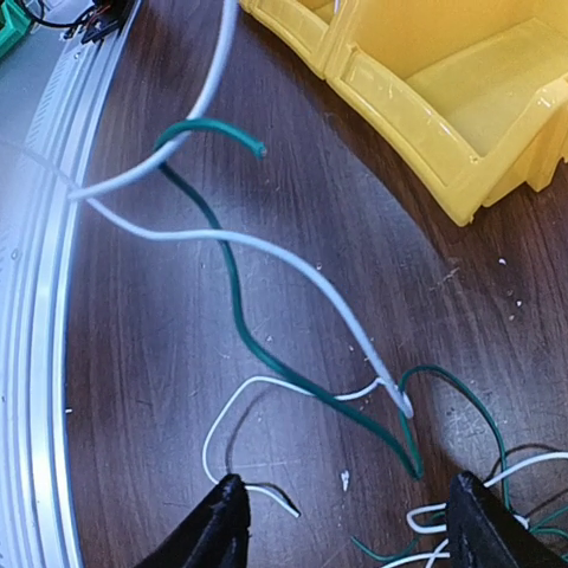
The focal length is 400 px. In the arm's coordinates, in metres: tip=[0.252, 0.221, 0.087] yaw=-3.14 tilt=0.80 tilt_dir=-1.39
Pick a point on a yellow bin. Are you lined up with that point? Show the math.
Yellow bin: at (486, 89)
Spot straight below the gripper: (381, 468)
Gap right in the image ≈ 0.077 m
Gap up in the image ≈ 0.202 m
Image right, in the arm's axes = (cos(yaw), sin(yaw)) = (cos(-3.14), sin(-3.14)) = (-1.000, -0.002)
Image up, in the arm's axes = (-sin(yaw), cos(yaw)) = (0.002, -1.000)
Move = gap right × image right + gap up × image up = 0.077 × (-1.000, -0.002) + 0.202 × (0.002, -1.000) = (-0.077, -0.202) m
Goal = tip + move = (0.252, 0.221) + (-0.077, -0.202) = (0.175, 0.019) m
Length of the move = √((-0.077)² + (-0.202)²) = 0.216 m
Lined up (within 0.02 m)? 0.216 ≥ 0.02, so no
